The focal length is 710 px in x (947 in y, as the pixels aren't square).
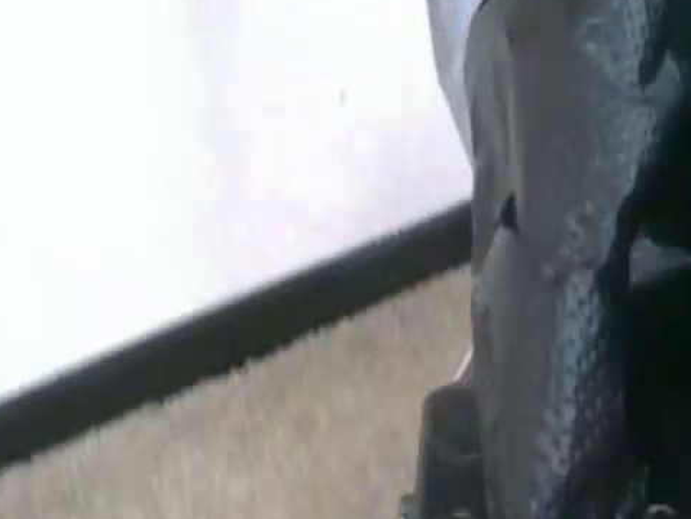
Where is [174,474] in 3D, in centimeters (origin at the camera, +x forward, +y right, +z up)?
(60.1, -13.6, -13.2)

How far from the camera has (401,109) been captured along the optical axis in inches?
22.91

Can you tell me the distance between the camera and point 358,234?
2.075ft

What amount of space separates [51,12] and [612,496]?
461mm

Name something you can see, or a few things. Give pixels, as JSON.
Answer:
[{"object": "black film", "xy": [587, 393]}]

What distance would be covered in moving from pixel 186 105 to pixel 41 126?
0.091 m

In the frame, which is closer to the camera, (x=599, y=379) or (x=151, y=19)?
(x=599, y=379)

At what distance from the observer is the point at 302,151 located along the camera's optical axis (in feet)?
1.885

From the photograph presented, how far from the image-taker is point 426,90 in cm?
57.7

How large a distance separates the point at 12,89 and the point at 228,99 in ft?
0.436

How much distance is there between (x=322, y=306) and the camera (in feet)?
2.133

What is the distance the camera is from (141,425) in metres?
0.637

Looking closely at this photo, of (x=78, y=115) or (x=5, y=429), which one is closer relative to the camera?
(x=78, y=115)

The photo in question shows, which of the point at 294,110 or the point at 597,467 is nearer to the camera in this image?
the point at 597,467

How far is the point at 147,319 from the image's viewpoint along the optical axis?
1.999 feet

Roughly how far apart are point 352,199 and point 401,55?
10.4 centimetres

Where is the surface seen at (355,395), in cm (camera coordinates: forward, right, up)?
(61.3, 1.1, -8.8)

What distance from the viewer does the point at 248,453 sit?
60.0 centimetres
